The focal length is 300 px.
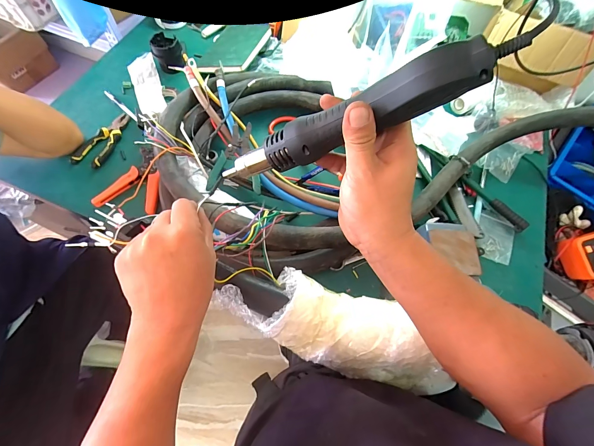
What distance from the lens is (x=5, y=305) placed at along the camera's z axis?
0.673 meters

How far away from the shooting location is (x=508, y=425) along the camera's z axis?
0.865 feet

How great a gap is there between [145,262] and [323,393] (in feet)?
0.789

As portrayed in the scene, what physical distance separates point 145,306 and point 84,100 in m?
0.765

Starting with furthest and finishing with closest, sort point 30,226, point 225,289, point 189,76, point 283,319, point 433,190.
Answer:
point 30,226 > point 189,76 > point 433,190 > point 225,289 > point 283,319

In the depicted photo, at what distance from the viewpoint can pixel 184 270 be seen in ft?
0.786

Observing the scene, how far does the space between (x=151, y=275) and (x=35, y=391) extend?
31.19 inches

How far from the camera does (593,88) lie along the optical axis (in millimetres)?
737

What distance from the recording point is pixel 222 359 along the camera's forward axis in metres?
1.295

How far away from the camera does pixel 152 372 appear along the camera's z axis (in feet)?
0.748

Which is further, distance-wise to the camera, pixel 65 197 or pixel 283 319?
pixel 65 197

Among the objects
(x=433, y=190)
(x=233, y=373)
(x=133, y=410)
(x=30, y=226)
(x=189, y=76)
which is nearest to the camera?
(x=133, y=410)

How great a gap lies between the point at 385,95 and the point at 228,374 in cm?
135.4

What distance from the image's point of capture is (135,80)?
799 millimetres

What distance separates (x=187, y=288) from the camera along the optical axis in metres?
0.241

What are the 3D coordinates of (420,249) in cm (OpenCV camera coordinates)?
(10.3, 2.2, 24.7)

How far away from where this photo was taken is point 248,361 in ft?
4.280

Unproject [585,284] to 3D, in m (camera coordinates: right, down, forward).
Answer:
(0.717, 0.154, 0.737)

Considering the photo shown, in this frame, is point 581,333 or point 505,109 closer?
point 581,333

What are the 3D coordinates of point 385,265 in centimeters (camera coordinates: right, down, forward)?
(7.5, 3.6, 25.4)

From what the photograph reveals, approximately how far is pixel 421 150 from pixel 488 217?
217 millimetres

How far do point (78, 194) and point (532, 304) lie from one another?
0.983 m

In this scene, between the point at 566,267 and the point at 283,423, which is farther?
the point at 566,267
